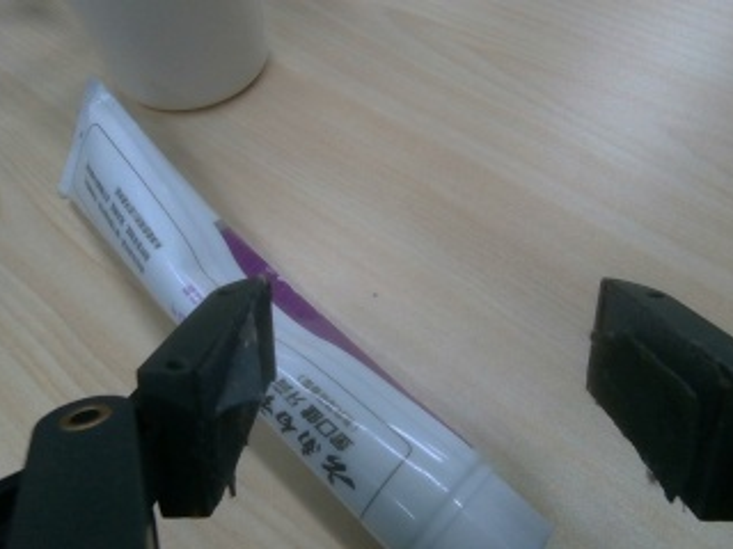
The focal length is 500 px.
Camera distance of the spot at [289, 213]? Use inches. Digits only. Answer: 7.2
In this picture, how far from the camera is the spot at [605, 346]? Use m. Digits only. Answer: 0.090
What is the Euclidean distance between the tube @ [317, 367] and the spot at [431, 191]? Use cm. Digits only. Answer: 9.2
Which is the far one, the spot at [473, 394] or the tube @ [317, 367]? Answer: spot at [473, 394]
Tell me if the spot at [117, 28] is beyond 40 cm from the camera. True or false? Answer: False.
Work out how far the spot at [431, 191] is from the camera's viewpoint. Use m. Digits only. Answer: 0.186
